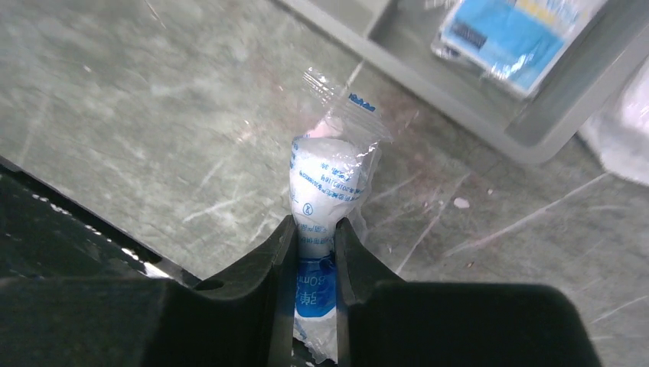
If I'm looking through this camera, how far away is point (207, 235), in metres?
0.201 metres.
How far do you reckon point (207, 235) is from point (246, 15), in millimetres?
125 millimetres.
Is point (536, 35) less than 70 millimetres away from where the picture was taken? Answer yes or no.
No.
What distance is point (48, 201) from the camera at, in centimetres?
20.8 centimetres.
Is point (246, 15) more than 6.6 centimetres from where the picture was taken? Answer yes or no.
Yes.
